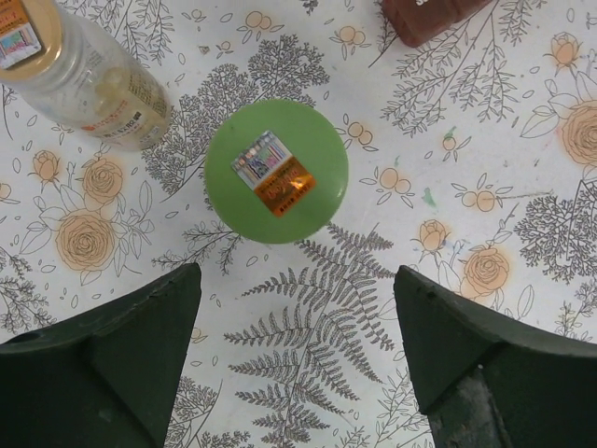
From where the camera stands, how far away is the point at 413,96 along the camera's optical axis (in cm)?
22.6

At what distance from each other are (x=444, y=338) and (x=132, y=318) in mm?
82

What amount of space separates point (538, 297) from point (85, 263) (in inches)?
11.30

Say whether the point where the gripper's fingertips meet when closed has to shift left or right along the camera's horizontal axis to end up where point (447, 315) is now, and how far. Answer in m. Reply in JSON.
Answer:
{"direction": "right", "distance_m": 0.041}

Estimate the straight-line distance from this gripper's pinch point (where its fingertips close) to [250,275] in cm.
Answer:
8.6

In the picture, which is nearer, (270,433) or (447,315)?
(447,315)

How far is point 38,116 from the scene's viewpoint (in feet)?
0.775

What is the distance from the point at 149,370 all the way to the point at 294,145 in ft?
0.267

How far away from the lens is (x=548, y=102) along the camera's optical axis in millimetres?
222

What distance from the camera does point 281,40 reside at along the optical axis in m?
0.229

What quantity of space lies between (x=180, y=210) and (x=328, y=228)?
9.5 cm

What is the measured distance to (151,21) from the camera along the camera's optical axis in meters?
0.233

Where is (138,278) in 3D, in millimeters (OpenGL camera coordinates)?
(-104, -33, -232)

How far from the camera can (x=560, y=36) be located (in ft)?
0.729

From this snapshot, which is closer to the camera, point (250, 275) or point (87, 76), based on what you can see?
point (87, 76)

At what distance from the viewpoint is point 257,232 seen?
0.123 m

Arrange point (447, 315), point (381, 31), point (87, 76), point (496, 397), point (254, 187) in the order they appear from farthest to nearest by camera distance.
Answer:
point (381, 31), point (87, 76), point (254, 187), point (447, 315), point (496, 397)

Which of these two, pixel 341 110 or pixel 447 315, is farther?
pixel 341 110

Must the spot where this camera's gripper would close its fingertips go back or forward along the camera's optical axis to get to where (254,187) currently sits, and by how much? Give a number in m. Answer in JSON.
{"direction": "back", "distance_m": 0.027}

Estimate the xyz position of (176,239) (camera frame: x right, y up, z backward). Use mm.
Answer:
(-78, -8, -231)

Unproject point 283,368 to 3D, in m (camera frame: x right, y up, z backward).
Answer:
(-0.011, -0.088, -0.228)

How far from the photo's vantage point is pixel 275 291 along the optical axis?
0.229m

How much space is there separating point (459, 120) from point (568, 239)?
0.099 meters

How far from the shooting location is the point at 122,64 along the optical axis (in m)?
0.175

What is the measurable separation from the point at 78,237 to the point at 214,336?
10.9 centimetres

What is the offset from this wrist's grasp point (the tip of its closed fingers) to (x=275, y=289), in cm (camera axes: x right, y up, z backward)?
(-1.3, -2.0, -7.9)

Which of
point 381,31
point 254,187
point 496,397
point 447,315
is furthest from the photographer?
point 381,31
